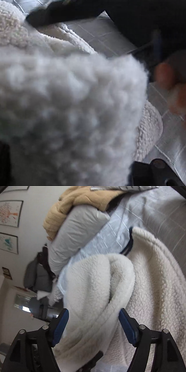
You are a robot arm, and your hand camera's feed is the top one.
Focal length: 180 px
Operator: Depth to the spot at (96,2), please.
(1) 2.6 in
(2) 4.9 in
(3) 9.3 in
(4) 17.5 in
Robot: (2) 4.9 in
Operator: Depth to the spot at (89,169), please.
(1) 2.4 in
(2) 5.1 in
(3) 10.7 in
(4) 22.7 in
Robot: (1) 2.4 in
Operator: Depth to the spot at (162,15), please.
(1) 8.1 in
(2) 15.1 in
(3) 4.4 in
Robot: (3) 4.4 in
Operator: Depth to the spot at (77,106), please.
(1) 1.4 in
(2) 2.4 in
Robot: (2) 2.4 in
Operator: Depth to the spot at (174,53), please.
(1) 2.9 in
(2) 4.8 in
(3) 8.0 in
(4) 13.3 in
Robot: (2) 4.8 in
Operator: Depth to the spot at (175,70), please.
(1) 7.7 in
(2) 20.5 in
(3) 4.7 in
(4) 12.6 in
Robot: (3) 4.7 in
